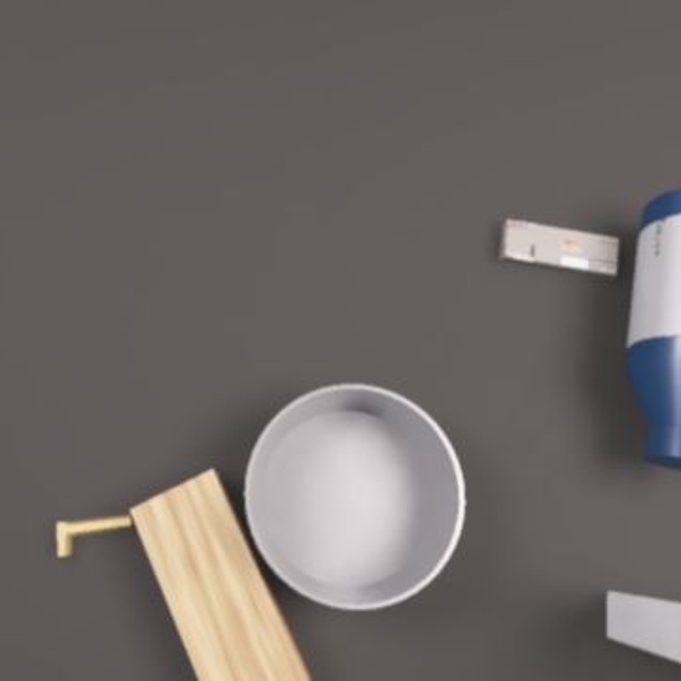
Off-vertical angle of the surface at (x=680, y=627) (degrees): 0
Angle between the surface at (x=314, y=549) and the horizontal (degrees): 0
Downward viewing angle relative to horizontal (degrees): 73
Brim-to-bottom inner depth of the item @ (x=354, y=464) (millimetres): 34
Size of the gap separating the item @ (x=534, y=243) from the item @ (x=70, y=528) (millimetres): 232
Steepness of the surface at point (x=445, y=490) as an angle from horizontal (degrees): 82
